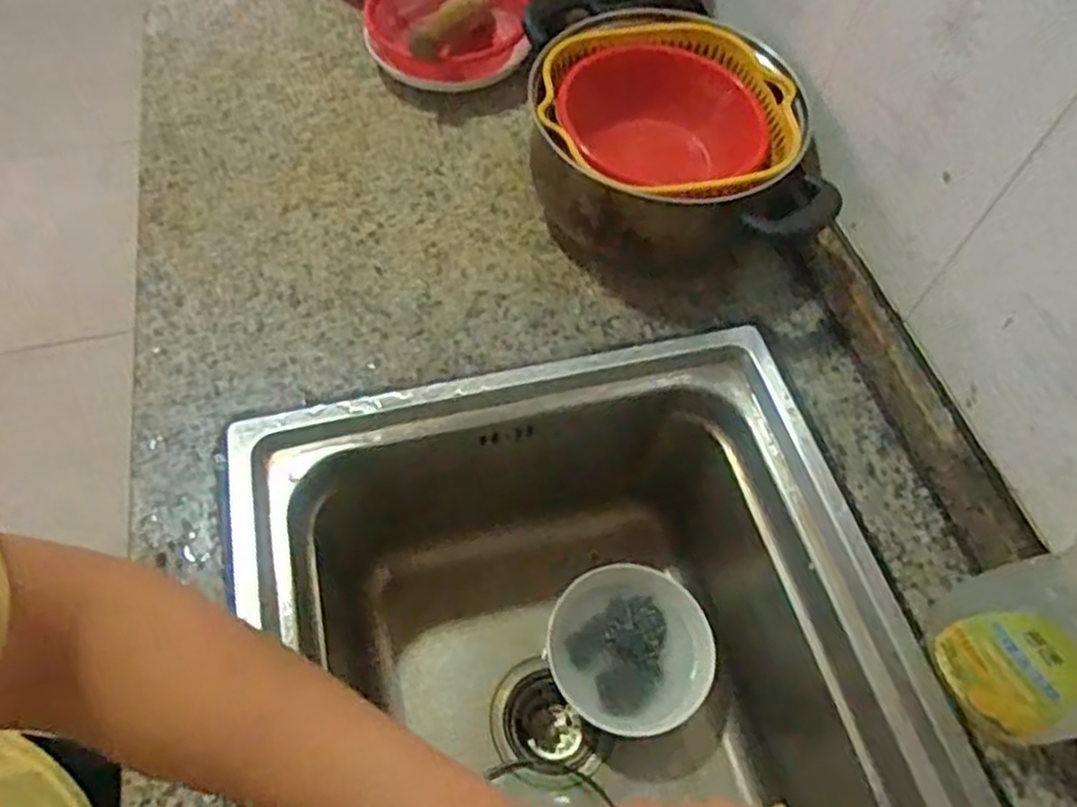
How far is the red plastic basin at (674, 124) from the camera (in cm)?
69.3
